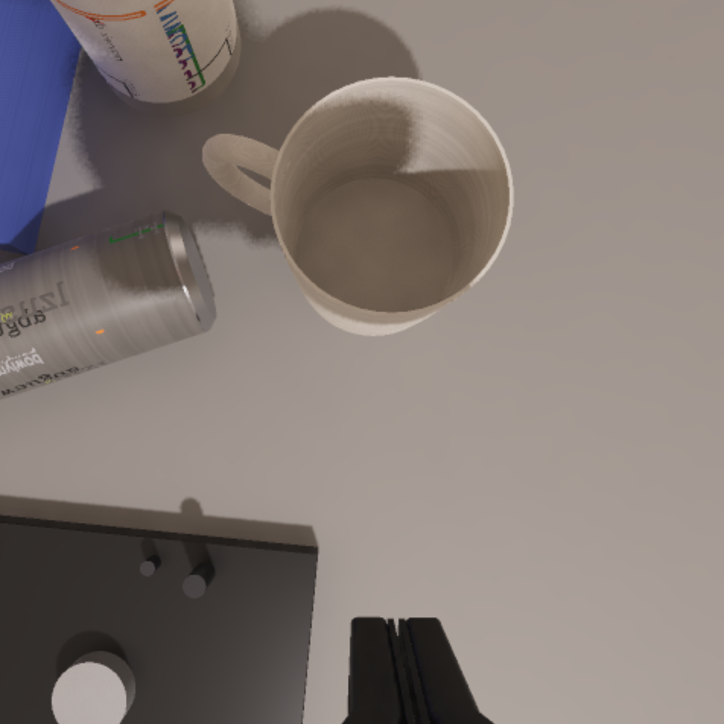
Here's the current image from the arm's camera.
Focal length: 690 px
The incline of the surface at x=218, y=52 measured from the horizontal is 90°.
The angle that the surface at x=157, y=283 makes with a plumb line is 74°.
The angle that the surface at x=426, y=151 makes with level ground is 88°.
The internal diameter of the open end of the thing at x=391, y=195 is 7.6cm.
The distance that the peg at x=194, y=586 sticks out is 2.3cm.
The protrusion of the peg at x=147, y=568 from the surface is 1.1cm.
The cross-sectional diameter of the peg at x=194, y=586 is 0.9cm.
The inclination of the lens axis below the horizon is 85°.
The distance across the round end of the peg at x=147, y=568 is 0.6cm.
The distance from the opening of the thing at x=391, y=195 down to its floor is 8.7cm.
